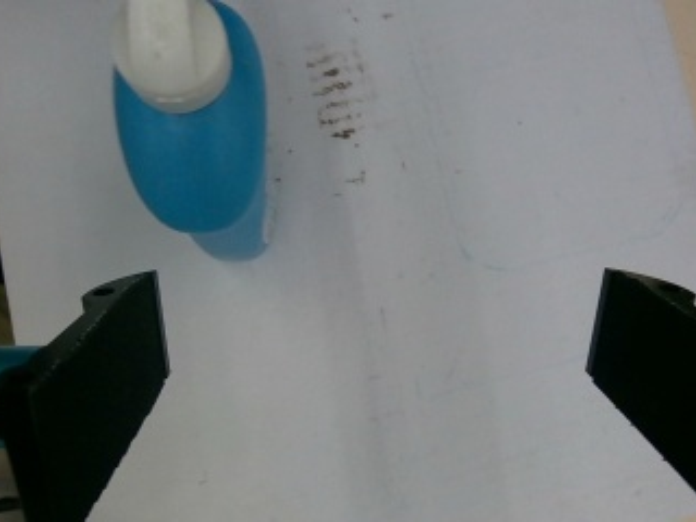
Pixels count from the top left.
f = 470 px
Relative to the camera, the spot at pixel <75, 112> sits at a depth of 31 cm.
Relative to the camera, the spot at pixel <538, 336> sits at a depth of 33 cm.
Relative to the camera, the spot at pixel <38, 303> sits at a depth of 29 cm.
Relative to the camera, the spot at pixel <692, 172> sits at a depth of 36 cm.
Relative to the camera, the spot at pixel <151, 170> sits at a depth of 16 cm.
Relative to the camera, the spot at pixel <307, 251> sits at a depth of 32 cm.
